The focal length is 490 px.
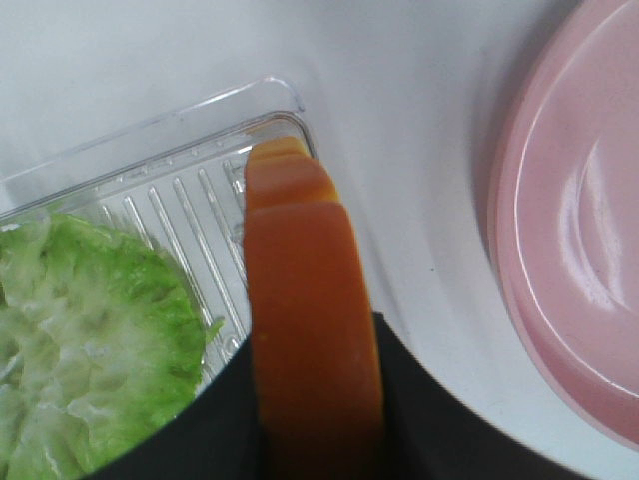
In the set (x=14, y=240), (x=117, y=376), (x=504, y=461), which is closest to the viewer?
(x=504, y=461)

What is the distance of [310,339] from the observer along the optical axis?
2.82 inches

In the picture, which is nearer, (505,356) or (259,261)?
(259,261)

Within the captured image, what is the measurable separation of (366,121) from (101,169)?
0.363 feet

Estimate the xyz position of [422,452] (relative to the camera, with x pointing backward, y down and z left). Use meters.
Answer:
(-0.064, 0.030, -0.014)

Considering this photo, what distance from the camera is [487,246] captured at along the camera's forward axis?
0.21 metres

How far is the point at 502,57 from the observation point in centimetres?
19.3

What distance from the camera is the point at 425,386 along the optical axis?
0.275 ft

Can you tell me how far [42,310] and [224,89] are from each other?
0.11 metres

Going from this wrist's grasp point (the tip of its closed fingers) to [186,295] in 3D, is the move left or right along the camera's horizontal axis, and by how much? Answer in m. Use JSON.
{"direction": "left", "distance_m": 0.055}

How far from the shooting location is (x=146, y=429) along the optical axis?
21.4cm

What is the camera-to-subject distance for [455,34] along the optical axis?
7.56 inches

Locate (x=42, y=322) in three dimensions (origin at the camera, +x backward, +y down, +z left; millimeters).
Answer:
(-187, 39, 103)

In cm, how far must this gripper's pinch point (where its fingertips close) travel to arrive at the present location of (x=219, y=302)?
10.2

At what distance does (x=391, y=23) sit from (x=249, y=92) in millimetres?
62

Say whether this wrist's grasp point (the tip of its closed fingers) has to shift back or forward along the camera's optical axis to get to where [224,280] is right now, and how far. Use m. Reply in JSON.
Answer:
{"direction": "forward", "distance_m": 0.091}

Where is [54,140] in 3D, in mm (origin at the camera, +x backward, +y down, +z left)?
(-202, -32, 107)

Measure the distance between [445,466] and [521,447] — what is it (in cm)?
1.3

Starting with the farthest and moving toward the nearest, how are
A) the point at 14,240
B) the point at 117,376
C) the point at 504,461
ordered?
the point at 117,376 > the point at 14,240 > the point at 504,461

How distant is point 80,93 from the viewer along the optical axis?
0.651ft

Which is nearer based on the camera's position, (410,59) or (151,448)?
(151,448)

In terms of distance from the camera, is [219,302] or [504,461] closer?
[504,461]

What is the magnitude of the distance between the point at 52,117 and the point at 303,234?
166 mm

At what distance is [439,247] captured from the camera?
0.683ft

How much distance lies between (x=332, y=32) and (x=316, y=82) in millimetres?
20

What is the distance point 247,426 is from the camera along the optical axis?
72mm

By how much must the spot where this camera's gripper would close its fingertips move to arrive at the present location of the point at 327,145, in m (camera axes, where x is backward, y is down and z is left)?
(-0.080, -0.061, -0.004)
